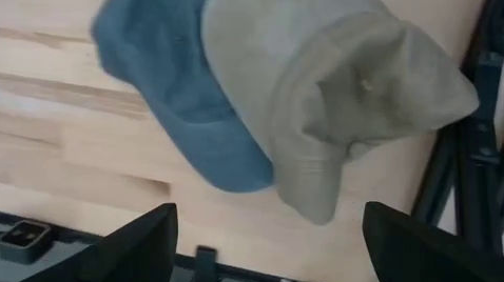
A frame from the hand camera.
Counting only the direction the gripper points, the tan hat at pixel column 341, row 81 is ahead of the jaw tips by 14.7 centimeters.
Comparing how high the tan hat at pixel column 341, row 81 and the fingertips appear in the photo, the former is higher.
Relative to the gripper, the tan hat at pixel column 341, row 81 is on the right.
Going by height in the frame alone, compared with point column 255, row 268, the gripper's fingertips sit higher.
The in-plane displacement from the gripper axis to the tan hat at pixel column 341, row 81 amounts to 6.3 centimeters right and 2.3 centimeters up.
